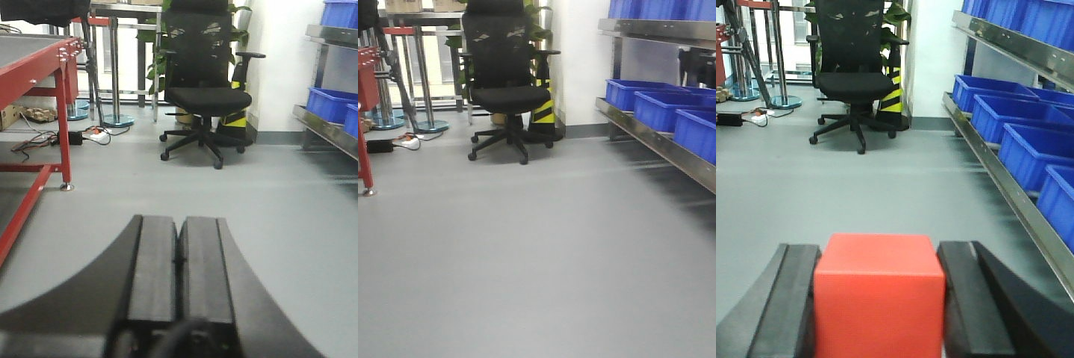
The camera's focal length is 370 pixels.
Input: Work out how far the spot at (819,185) is from the camera's viewpoint.
[1] 210 cm [2] 144 cm
Output: 1
Input: Identify the one closer to the camera: the magnetic block at (878,298) or the spot at (836,50).
[1] the spot at (836,50) [2] the magnetic block at (878,298)
Output: 2
Input: Is it the spot at (1073,258) or the spot at (974,269) that's farther from the camera?
[1] the spot at (1073,258) [2] the spot at (974,269)
Output: 1
Input: Estimate the camera's range to the spot at (900,191).
[1] 446 cm [2] 209 cm
Output: 2
Input: What's the length of the vector from the magnetic block at (878,298) to the spot at (822,231)?
[1] 168 cm [2] 305 cm
Output: 1
Input: Distance of the spot at (822,231) from the lens?
[1] 17 cm [2] 80 cm [3] 37 cm [4] 172 cm
Output: 4
